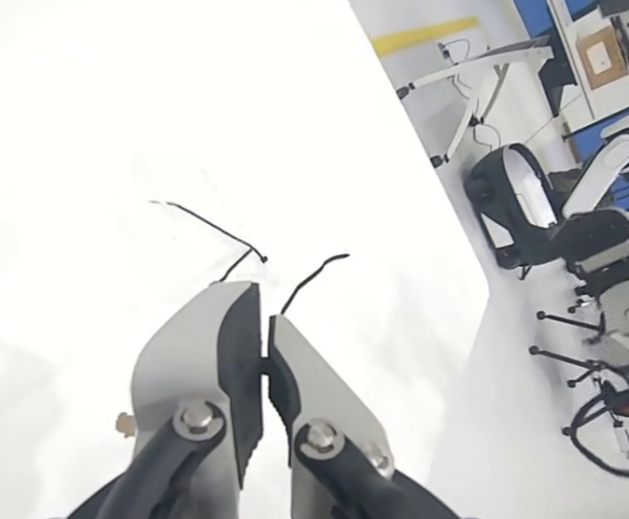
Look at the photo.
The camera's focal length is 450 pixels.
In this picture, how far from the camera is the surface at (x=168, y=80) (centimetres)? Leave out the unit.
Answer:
33.3
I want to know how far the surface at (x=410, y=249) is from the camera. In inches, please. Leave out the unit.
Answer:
21.4
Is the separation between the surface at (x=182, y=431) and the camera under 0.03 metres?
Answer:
No
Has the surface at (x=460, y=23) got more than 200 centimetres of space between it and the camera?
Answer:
Yes
